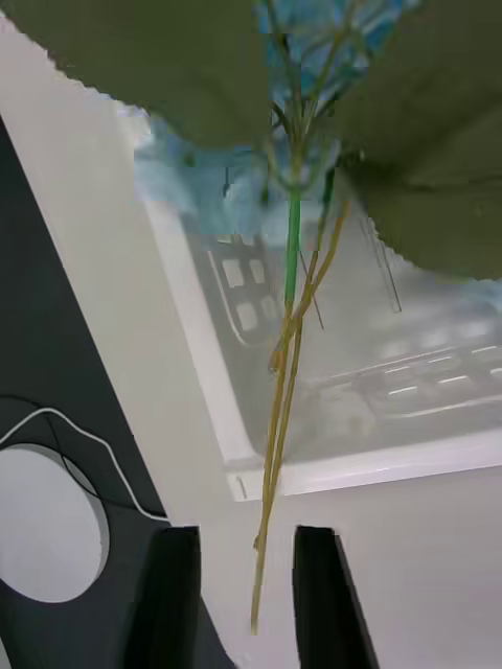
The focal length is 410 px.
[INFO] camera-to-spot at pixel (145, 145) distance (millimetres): 197
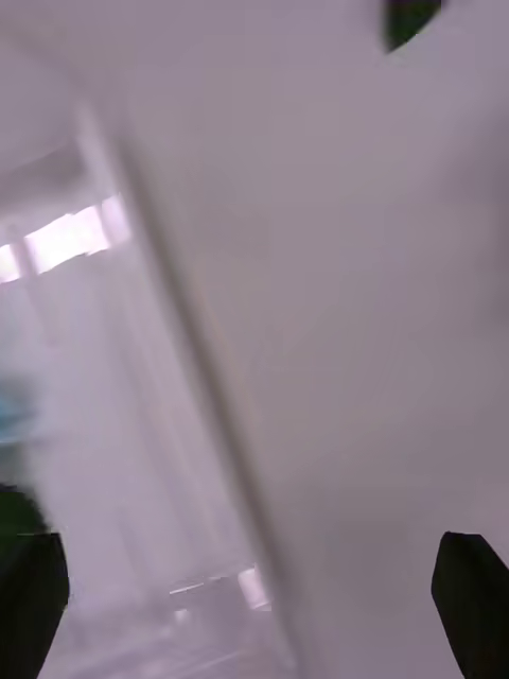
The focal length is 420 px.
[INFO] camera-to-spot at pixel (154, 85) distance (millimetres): 255
